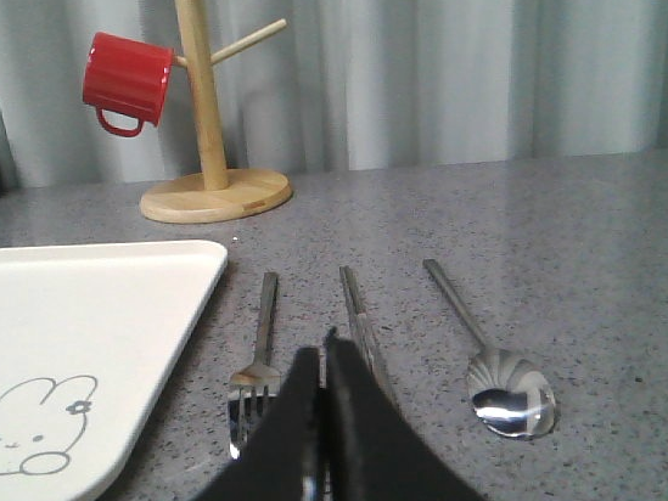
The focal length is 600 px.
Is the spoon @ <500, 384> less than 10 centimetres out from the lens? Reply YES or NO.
NO
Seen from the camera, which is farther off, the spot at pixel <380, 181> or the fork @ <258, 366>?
The spot at pixel <380, 181>
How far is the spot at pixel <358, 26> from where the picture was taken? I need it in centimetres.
59.8 centimetres
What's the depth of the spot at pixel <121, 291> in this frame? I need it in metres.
0.408 metres
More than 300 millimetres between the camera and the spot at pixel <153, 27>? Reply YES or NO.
YES
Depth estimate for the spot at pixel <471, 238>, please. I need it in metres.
0.460 metres
